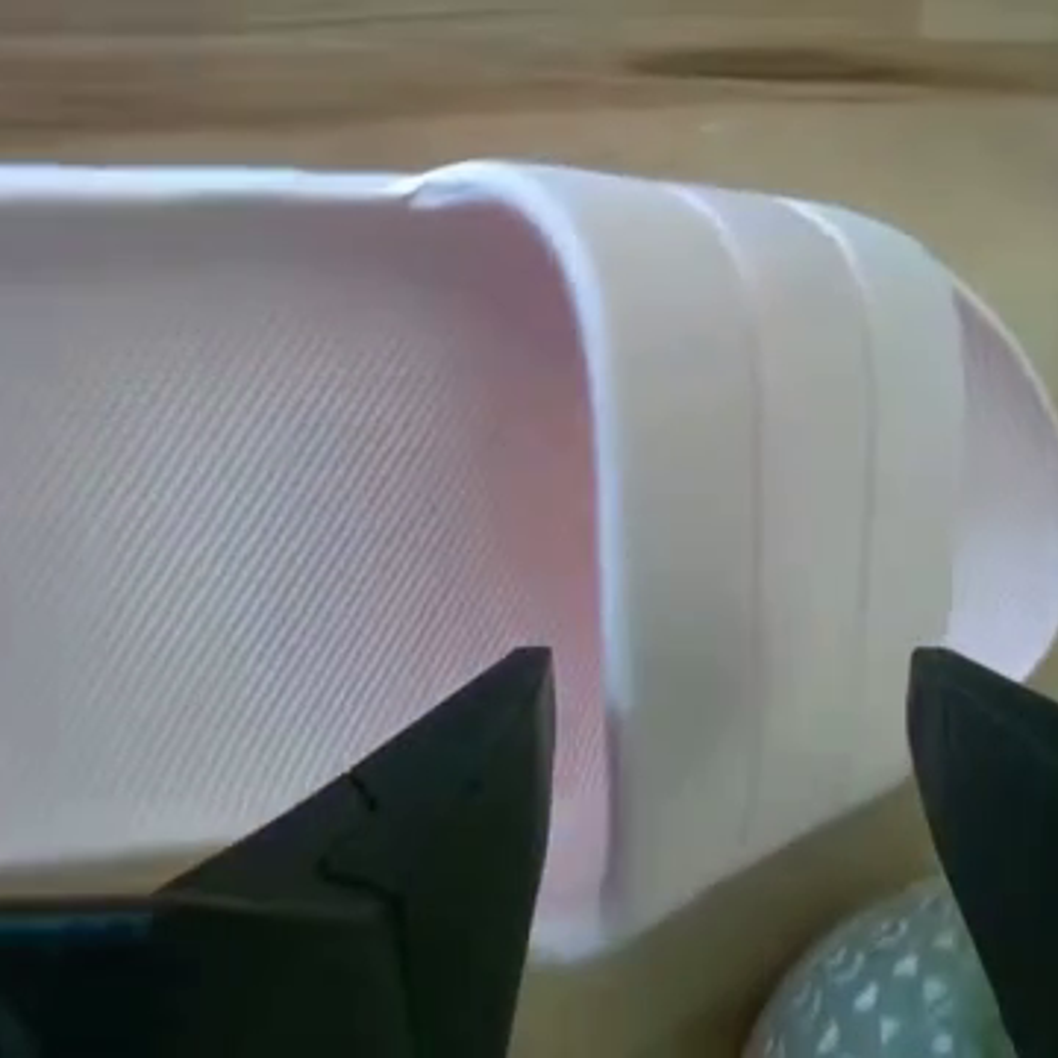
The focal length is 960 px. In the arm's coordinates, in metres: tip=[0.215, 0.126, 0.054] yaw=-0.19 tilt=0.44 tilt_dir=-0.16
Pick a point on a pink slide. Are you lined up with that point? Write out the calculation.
Pink slide: pixel (257, 501)
Spot straight below the gripper: (682, 622)
Gap right in the picture ≈ -0.049 m
Gap up in the picture ≈ 0.010 m
Picture right, in the arm's axes = (cos(yaw), sin(yaw)) = (cos(-0.19), sin(-0.19)) = (0.982, -0.189)
Picture up, in the arm's axes = (-sin(yaw), cos(yaw)) = (0.189, 0.982)
Move = gap right × picture right + gap up × picture up = -0.049 × (0.982, -0.189) + 0.010 × (0.189, 0.982) = (-0.046, 0.019) m
New position = tip + move = (0.215, 0.126) + (-0.046, 0.019) = (0.169, 0.145) m
Length of the move = √((-0.046)² + 0.019²) = 0.050 m
Lined up (within 0.02 m)? 0.050 ≥ 0.02, so no
